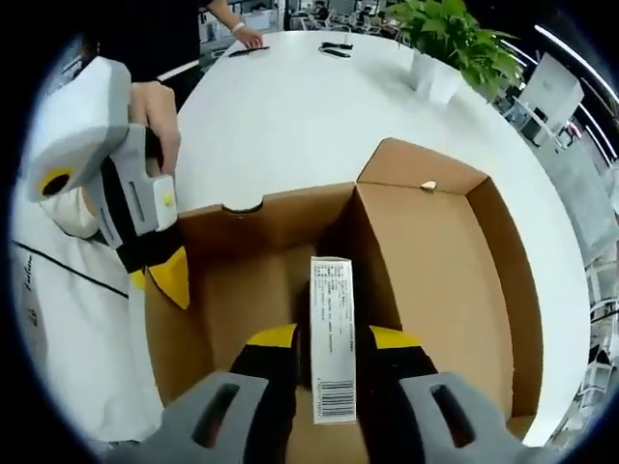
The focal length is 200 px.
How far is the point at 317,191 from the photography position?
5.02 inches

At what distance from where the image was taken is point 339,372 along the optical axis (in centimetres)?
8.9

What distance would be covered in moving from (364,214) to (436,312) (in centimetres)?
7.9

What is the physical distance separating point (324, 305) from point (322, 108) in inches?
13.41

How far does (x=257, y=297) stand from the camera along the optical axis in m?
0.181

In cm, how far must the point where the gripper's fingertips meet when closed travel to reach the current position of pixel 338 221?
7.7

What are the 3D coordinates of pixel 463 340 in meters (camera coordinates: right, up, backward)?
(0.097, -0.074, -0.106)

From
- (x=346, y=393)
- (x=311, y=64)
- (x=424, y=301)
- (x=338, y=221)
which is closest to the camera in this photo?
(x=346, y=393)

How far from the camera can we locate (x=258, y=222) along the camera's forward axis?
0.141 meters

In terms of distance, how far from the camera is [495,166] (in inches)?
12.86

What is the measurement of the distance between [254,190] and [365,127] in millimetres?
213

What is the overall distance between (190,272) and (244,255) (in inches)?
2.25

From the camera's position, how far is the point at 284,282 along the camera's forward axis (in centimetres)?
18.9

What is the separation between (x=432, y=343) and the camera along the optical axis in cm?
9.7

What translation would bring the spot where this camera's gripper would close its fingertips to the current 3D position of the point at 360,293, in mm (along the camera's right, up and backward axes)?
(13, 14, -14)

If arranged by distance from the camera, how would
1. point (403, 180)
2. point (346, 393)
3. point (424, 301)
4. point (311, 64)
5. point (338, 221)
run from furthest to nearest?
point (311, 64), point (338, 221), point (403, 180), point (424, 301), point (346, 393)

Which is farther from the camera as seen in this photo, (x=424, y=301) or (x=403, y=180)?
(x=403, y=180)

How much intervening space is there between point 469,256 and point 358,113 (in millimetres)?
310

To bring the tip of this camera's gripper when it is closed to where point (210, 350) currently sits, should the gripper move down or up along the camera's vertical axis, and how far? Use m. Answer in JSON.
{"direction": "down", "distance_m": 0.053}

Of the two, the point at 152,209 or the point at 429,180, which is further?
the point at 429,180

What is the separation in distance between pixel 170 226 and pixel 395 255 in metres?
0.144

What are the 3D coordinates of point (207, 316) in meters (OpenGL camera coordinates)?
(-0.115, -0.078, -0.161)

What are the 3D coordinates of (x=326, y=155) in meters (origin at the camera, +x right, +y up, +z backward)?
(0.000, 0.112, -0.267)

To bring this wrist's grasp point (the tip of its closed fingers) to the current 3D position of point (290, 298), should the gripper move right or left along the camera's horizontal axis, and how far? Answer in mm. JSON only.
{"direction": "left", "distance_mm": 45}

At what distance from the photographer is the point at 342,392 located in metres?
0.084

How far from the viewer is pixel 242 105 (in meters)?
0.315

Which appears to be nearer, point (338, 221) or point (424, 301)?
point (424, 301)
